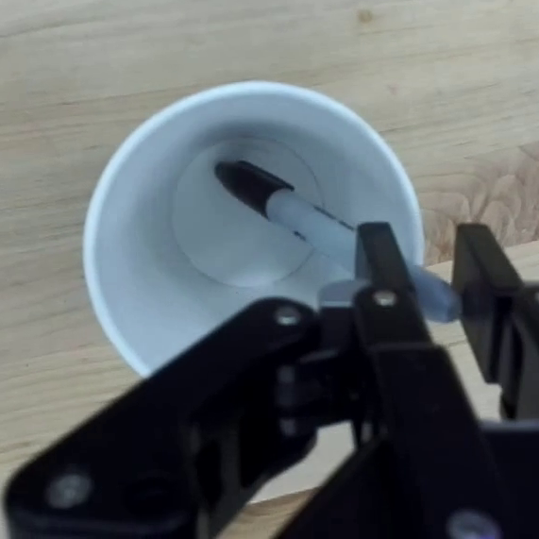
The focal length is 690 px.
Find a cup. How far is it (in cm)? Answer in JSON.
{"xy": [187, 257], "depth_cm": 28.2}
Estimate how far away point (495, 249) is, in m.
0.152
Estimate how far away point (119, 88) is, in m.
0.275
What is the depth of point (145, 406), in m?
0.097
